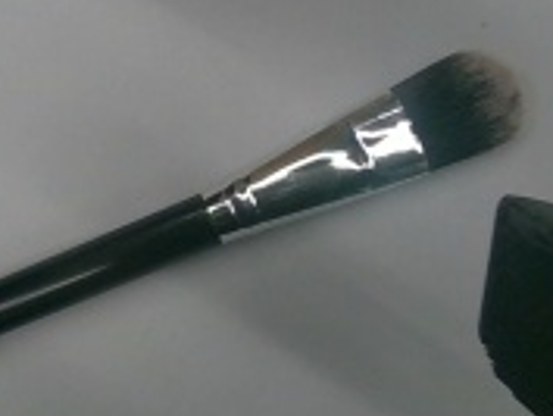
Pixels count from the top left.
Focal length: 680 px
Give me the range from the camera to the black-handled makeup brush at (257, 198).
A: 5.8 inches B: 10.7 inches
A
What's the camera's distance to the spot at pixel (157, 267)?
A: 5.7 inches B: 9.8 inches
A
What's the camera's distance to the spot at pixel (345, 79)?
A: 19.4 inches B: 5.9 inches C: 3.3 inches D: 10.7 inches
B
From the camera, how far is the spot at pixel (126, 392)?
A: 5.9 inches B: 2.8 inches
A
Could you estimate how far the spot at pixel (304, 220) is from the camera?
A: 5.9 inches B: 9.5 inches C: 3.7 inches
A
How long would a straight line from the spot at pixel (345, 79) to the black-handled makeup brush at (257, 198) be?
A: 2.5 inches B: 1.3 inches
B
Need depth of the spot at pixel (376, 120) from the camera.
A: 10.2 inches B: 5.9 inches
B
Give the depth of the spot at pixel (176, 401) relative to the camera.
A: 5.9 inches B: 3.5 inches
A
